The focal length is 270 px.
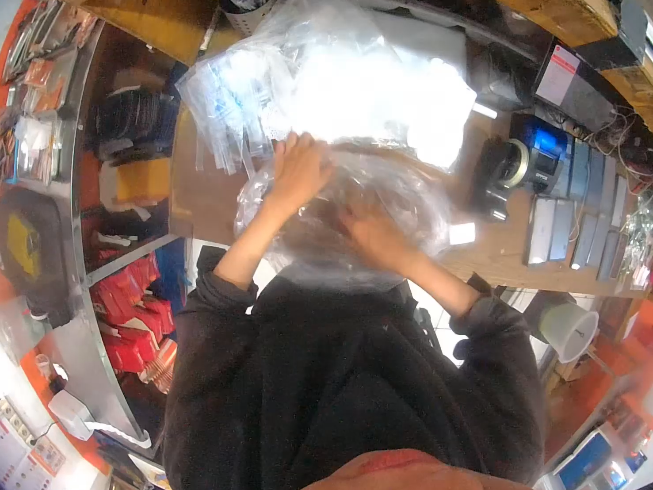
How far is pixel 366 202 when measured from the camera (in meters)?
0.483

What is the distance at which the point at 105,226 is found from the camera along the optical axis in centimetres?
112.3

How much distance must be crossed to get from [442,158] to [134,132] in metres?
1.267

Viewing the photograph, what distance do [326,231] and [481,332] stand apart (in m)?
0.304

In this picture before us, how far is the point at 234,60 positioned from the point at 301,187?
0.915 feet

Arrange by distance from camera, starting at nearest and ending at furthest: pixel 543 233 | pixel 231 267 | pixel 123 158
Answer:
pixel 231 267, pixel 543 233, pixel 123 158

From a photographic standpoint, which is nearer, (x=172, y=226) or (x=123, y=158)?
(x=172, y=226)

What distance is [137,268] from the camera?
1090mm

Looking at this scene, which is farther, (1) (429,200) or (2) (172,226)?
(2) (172,226)

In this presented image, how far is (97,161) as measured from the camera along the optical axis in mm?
1065

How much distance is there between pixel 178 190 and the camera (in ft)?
1.623

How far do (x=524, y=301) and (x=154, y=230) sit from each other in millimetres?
2254

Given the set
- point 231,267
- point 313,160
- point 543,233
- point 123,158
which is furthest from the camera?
point 123,158

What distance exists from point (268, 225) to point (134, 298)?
3.846 ft

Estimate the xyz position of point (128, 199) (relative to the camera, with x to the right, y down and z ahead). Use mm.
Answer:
(-986, -213, 1076)

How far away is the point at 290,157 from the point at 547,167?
0.505 meters

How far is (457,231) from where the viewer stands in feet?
1.708

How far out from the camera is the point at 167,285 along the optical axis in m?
1.328

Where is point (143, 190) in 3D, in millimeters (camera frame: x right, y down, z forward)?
(-877, -252, 1072)

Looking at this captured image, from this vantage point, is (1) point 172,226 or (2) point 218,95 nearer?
(2) point 218,95

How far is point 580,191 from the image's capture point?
0.479m

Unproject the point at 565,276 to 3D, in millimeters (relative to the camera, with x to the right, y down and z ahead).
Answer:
(683, 99, 553)

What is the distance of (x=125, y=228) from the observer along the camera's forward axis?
1157 millimetres
